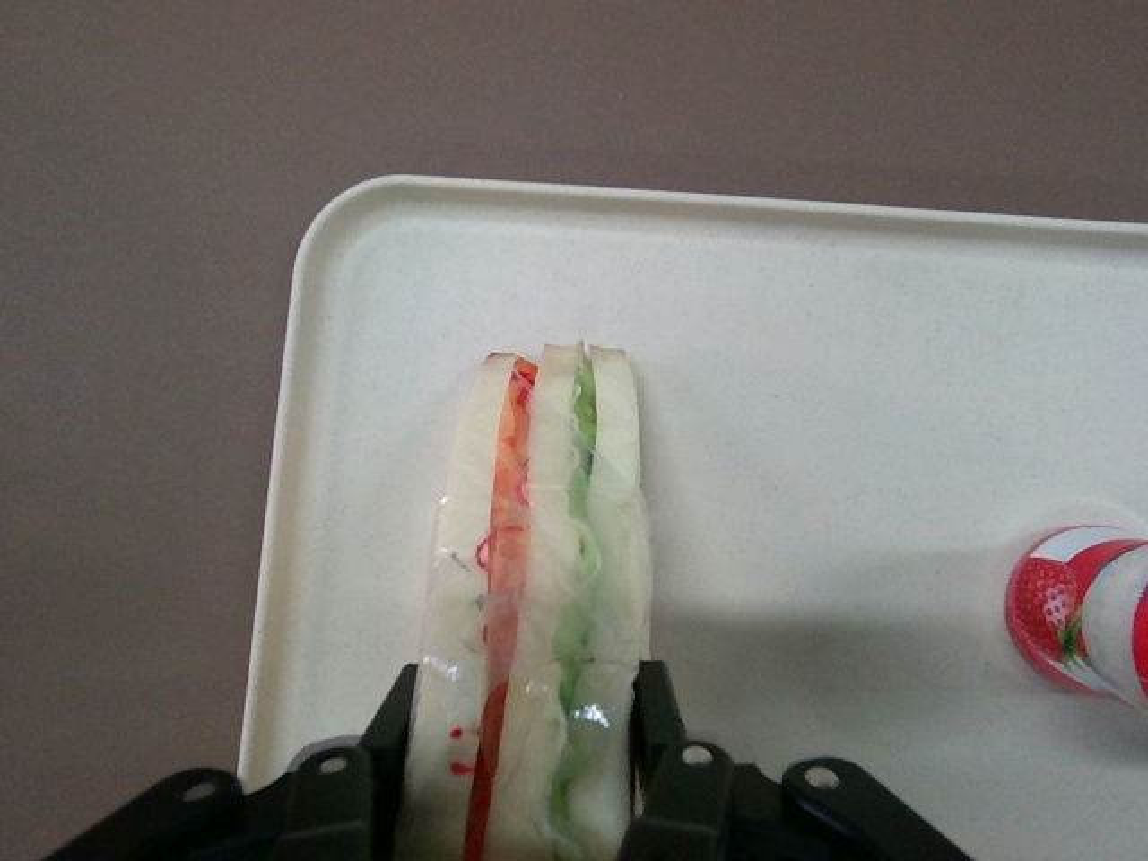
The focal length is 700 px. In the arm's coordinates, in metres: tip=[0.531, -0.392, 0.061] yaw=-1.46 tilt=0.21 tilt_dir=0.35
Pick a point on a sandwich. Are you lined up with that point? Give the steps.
Sandwich: at (537, 591)
Spot straight below the gripper: (528, 663)
Offset right in the picture ≈ 0.007 m
Offset up in the picture ≈ 0.022 m
Picture right, in the arm's axes = (cos(yaw), sin(yaw)) = (cos(-1.46), sin(-1.46)) = (0.111, -0.994)
Picture up, in the arm's axes = (-sin(yaw), cos(yaw)) = (0.994, 0.111)
Move = offset right · picture right + offset up · picture up = 0.007 · (0.111, -0.994) + 0.022 · (0.994, 0.111) = (0.023, -0.005) m
Target = tip + move = (0.531, -0.392) + (0.023, -0.005) = (0.554, -0.397) m
Length of the move = √(0.023² + (-0.005)²) = 0.024 m
Lined up (within 0.02 m)? 0.024 ≥ 0.02, so no
